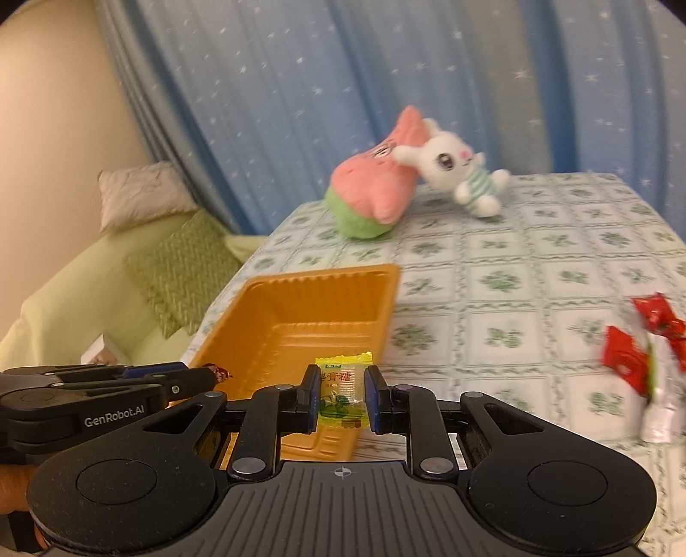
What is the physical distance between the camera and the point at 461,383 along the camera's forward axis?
0.928 ft

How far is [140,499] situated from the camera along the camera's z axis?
4.0 cm

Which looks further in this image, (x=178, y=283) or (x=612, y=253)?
(x=178, y=283)

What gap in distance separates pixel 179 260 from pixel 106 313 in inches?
14.81

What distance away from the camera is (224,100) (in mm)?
987

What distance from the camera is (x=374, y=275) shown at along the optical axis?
0.359 m

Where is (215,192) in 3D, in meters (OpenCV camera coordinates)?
(-0.556, -0.458, 1.286)

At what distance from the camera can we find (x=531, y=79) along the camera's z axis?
17.44 inches

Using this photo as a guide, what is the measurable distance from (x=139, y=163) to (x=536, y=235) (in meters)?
1.720

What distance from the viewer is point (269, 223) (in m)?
1.341

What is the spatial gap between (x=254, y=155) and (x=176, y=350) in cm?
79.1

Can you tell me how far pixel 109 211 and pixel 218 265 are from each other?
1.786ft

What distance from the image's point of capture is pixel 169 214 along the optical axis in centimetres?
119.1

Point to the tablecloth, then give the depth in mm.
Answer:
[536,278], 345 mm

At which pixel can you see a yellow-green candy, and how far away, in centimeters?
[343, 392], 13.0 centimeters

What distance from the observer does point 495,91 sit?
524 mm

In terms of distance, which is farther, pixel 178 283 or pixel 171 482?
pixel 178 283

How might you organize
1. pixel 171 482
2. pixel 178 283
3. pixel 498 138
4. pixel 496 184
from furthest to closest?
pixel 178 283, pixel 498 138, pixel 496 184, pixel 171 482

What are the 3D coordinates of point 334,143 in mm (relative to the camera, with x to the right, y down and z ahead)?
(-22, -454, 879)
